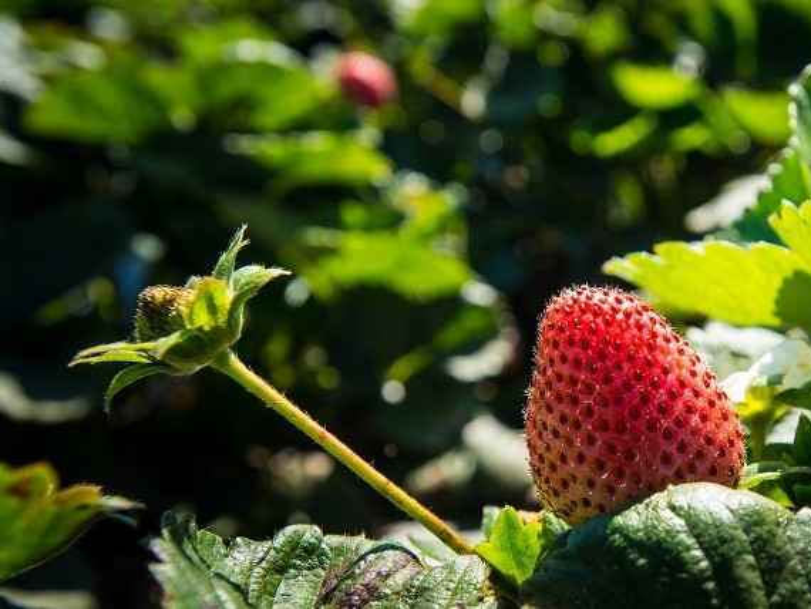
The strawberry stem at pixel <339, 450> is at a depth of 26.1 centimetres.
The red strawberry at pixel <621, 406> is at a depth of 26.0 centimetres.
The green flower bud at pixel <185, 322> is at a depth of 25.3 centimetres.
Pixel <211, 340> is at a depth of 25.4 centimetres.
